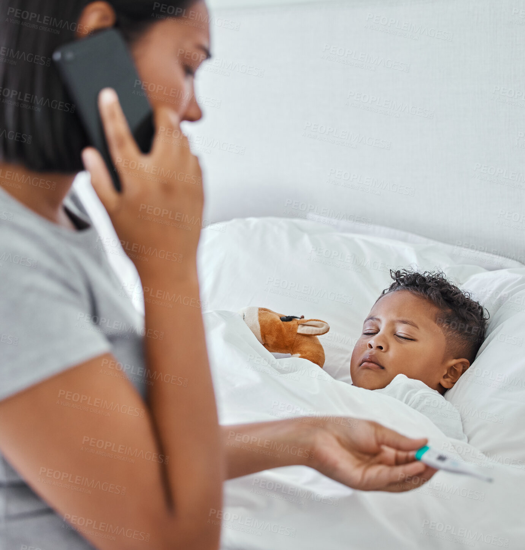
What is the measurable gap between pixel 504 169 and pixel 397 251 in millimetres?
364

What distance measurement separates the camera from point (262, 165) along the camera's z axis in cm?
165

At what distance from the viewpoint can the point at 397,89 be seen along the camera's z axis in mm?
1484

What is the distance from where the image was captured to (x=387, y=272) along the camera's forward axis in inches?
49.5

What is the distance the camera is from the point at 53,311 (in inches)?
12.4

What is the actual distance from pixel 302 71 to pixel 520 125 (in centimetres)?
63

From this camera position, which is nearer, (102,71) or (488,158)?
(102,71)

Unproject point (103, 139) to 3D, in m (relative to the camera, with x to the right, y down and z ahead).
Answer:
(-0.10, -0.09, 0.34)

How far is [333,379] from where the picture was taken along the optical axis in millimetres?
808

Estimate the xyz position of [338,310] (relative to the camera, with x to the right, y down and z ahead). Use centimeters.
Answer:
(17, 8, 119)

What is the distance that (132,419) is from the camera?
1.07ft

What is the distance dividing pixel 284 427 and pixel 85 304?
27 centimetres

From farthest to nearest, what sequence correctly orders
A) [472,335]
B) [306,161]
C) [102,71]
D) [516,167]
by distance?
[306,161] > [516,167] > [472,335] > [102,71]

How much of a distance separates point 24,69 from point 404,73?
134 centimetres

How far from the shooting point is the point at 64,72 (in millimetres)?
328

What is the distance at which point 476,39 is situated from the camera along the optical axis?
1.38 metres

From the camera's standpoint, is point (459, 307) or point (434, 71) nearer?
point (459, 307)

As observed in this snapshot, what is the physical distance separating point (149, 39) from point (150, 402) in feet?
0.80

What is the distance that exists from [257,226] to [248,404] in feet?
2.40

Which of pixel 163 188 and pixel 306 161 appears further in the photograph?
pixel 306 161

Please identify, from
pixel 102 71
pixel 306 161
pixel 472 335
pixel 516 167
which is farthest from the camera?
pixel 306 161

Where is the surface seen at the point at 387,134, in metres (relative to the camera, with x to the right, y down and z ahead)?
(0.36, -0.40, 1.50)

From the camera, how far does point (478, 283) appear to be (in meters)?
1.16
